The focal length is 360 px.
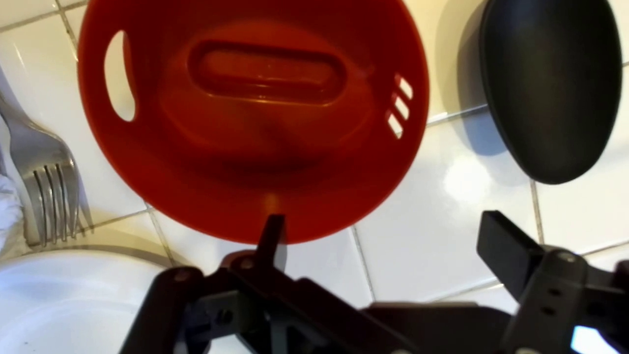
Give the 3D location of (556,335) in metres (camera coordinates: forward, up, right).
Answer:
(0.075, -0.032, 0.050)

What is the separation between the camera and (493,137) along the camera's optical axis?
0.209m

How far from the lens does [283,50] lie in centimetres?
19.2

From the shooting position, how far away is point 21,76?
0.627 ft

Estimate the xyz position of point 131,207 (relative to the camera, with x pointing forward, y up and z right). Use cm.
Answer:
(21.1, -1.7, -10.8)

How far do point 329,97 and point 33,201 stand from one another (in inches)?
6.83

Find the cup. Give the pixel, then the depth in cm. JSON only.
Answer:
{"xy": [261, 128], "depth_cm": 20.2}

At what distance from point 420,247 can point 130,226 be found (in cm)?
17.5

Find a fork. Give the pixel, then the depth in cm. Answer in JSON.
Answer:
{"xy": [46, 182], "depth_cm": 19.9}

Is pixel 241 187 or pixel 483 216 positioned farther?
pixel 241 187

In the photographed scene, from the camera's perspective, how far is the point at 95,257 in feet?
0.635

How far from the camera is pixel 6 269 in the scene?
19.1cm

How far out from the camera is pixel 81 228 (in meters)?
0.212

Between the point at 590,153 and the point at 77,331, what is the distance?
300mm

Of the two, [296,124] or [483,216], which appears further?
[296,124]

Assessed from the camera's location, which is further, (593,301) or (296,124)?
(296,124)

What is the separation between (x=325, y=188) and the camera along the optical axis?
0.203m

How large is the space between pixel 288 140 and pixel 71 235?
138 millimetres

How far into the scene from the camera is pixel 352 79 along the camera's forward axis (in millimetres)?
197
